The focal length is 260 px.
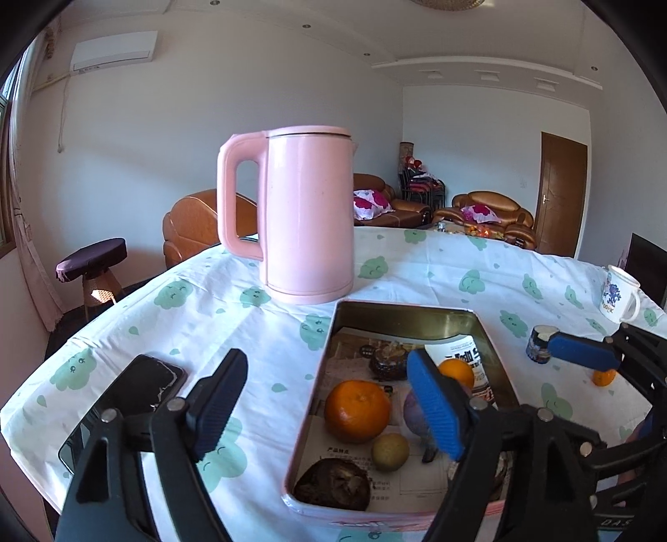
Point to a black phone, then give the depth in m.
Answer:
(125,400), 0.157 m

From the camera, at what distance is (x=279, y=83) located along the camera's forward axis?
2.155 metres

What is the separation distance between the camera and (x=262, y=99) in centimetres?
212.3

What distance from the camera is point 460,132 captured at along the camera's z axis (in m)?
3.330

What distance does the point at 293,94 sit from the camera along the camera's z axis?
2.339 metres

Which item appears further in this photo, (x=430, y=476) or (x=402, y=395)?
(x=402, y=395)

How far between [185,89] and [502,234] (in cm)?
385.4

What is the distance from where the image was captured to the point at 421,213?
10.613ft

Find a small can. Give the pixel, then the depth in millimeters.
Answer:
[540, 344], 206 millimeters

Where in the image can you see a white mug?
[619, 296]

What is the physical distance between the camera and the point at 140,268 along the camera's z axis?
1.820 metres

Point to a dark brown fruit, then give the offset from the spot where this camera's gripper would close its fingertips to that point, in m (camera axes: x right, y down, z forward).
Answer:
[334, 486], offset (0.004, 0.072, -0.026)

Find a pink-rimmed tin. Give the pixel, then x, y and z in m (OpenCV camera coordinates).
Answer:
(407, 314), at (0.083, 0.030, 0.254)

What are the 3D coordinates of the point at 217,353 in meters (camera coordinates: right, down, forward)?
(-0.110, 0.069, 0.235)

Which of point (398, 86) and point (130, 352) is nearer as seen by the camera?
point (130, 352)

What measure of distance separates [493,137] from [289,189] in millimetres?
4507

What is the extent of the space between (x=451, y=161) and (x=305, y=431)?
4.676 m

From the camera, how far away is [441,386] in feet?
0.260

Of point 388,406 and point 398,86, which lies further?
point 398,86

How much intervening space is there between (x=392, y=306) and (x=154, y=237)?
2.295m

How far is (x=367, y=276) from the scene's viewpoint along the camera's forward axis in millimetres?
416

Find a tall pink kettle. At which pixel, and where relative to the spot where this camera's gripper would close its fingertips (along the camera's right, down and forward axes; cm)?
[307, 213], offset (-2.3, -12.2, 17.2)

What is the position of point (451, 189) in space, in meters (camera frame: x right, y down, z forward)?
(2.158, -1.661, 3.812)
